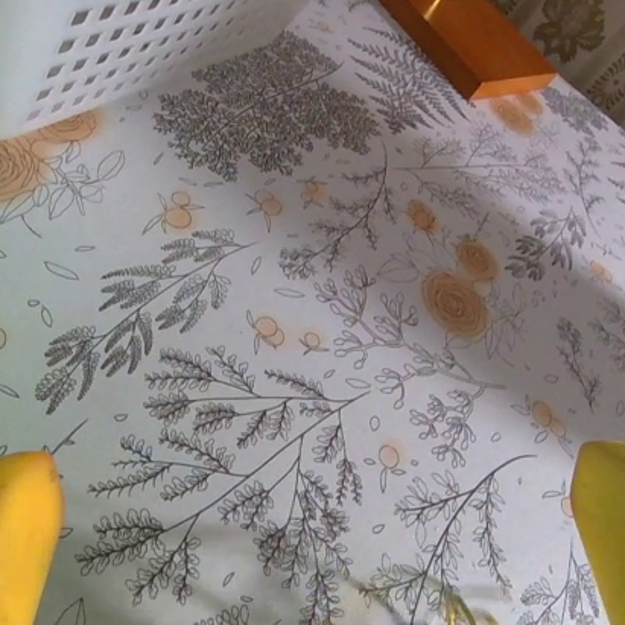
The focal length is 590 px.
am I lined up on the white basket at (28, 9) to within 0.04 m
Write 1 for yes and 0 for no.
0
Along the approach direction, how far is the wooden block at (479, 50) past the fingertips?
Along the tool axis, the wooden block at (479, 50) sits beyond the tool tip by 0.404 m.
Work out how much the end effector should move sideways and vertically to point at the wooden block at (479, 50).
The in-plane displacement between the gripper axis and the wooden block at (479, 50) amounts to 0.130 m to the right and 0.020 m up.
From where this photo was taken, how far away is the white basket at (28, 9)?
The estimated depth of the white basket at (28, 9) from the camera is 0.159 m.
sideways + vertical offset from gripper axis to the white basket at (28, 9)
The sideways and vertical offset from the gripper's axis to the white basket at (28, 9) is 0.077 m to the left and 0.064 m up.
